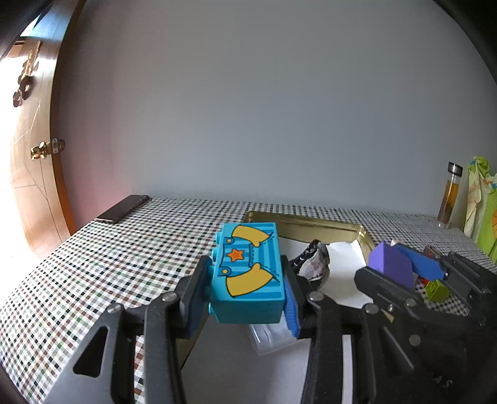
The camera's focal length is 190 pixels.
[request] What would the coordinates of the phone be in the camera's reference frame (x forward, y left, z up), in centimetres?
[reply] (38.4, 29.6, 0.1)
